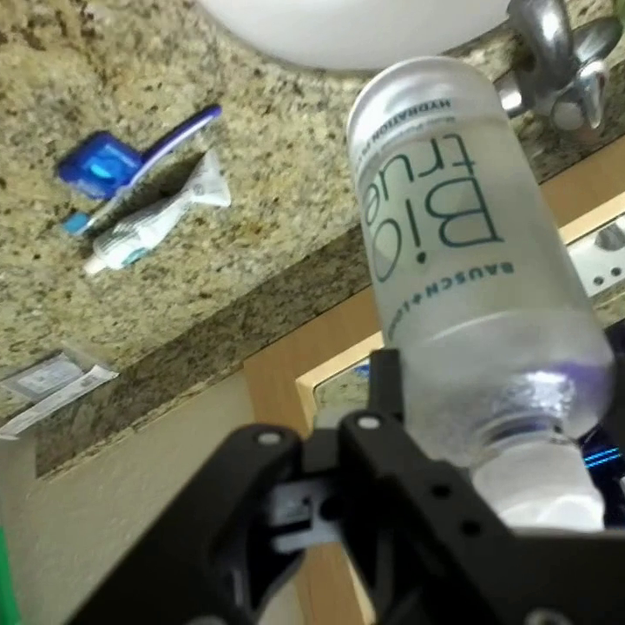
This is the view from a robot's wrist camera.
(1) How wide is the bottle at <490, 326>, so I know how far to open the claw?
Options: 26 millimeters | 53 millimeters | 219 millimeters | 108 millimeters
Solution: 53 millimeters
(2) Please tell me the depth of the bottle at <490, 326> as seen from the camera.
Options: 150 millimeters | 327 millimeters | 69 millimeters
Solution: 150 millimeters
